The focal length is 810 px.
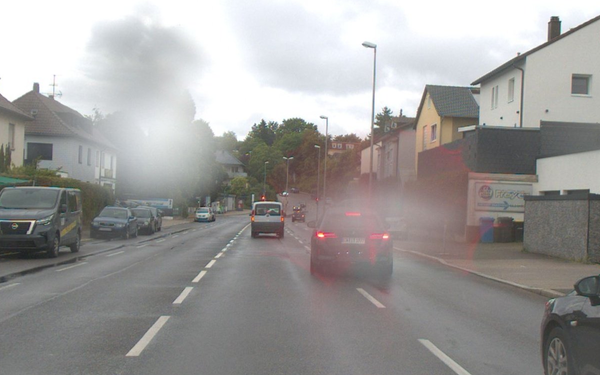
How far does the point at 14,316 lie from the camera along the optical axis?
11157mm

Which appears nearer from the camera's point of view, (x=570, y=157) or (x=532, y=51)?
(x=570, y=157)

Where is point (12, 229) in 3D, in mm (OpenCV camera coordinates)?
(-7793, 1087, 21720)

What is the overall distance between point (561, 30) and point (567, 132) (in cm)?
1403

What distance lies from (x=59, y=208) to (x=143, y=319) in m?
12.9

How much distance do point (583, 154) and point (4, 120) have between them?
111ft

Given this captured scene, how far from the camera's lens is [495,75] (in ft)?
161

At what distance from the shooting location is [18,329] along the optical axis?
980 centimetres

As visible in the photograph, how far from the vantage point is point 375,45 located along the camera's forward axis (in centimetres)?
4562

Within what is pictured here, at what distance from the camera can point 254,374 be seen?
291 inches

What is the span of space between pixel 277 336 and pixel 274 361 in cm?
154

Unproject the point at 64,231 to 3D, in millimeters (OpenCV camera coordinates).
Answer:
(-6815, 1222, 23269)

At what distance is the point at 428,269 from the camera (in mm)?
21435

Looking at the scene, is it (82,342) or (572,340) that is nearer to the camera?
(572,340)

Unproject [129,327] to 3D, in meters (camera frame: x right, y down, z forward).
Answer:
(-2.13, 1.67, 10.03)

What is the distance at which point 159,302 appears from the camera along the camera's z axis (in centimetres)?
1281

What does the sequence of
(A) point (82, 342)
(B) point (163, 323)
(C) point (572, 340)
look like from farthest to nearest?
1. (B) point (163, 323)
2. (A) point (82, 342)
3. (C) point (572, 340)

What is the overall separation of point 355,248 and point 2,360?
412 inches

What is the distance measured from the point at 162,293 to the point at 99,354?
5.63 m

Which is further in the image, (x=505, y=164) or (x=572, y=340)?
(x=505, y=164)

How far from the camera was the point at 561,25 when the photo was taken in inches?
1899

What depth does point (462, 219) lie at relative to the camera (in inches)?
1427

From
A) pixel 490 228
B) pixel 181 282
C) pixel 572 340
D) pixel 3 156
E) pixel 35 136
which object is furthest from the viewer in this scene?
pixel 35 136
